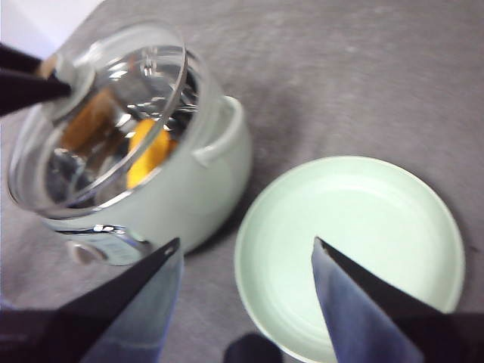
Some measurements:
**Moving rightward in the image from the lid, is the gripper heading away from or toward the steamer? Return JSON.**
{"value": "toward"}

**A pointer held at the lid should indicate the steamer. Which way in the image does it aim horizontally, left or right? Return JSON.**
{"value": "right"}

